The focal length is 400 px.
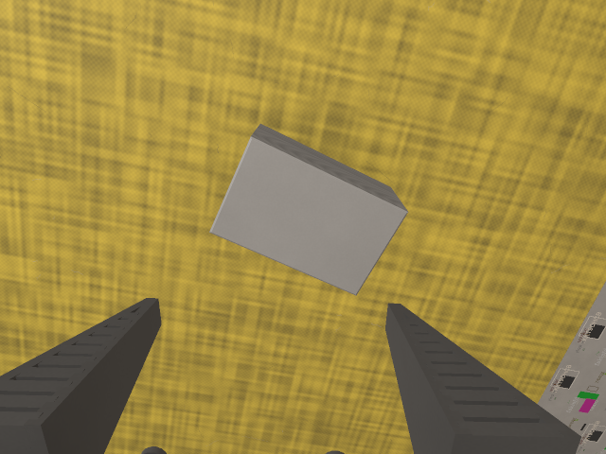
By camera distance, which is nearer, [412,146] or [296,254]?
[296,254]

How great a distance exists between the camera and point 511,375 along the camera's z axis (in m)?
0.256

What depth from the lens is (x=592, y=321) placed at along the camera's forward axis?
982 millimetres

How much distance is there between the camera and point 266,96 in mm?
193

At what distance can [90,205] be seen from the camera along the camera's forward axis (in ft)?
0.702

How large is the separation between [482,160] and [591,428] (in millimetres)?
1296

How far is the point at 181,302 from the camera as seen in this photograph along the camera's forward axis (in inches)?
9.31

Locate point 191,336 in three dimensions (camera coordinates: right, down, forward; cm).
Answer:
(-6.8, 6.7, 24.6)

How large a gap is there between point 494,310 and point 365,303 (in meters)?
0.077

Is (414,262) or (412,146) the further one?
(414,262)

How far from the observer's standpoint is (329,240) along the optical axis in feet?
0.584

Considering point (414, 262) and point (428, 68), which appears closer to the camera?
point (428, 68)

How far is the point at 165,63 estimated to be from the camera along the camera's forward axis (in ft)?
0.616

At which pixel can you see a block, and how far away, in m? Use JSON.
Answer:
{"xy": [308, 211], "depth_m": 0.173}

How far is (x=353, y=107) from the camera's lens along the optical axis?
19.5cm

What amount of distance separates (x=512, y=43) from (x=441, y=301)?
138mm

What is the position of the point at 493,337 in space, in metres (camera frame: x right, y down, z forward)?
(0.116, 0.067, 0.245)

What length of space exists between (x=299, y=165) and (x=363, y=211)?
0.034 metres
